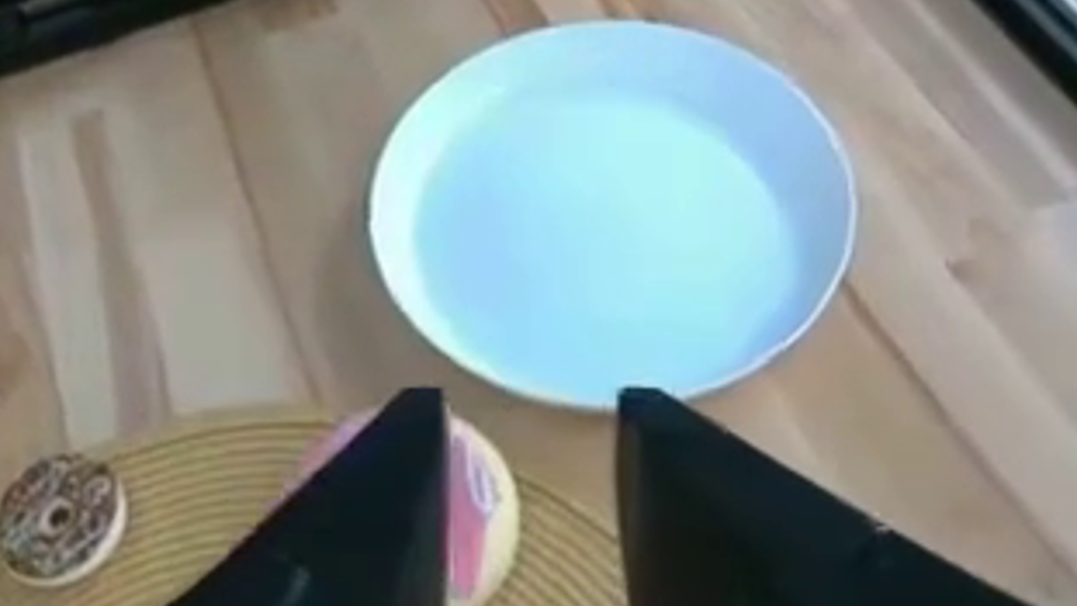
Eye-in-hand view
**Question:** Range to the white plate?
**Answer:** 486 mm

**Question:** Give your best guess for how wide the chocolate-iced donut located at x=60, y=517 is.
**Answer:** 46 mm

**Question:** Wider than 400 mm? I mean the white plate. Yes or no?
**Answer:** no

**Question:** How far does the chocolate-iced donut located at x=60, y=517 lie from the point of view of this shot?
**Answer:** 412 mm

